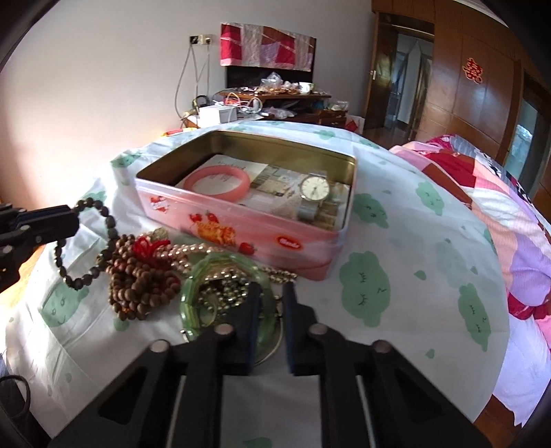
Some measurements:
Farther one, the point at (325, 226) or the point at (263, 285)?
point at (325, 226)
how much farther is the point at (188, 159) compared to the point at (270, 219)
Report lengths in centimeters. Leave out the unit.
10.8
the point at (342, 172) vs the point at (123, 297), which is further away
point at (342, 172)
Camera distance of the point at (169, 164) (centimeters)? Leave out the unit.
21.2
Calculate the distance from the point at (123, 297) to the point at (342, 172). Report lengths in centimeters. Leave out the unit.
25.0
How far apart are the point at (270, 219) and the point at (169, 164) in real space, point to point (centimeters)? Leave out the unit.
15.6
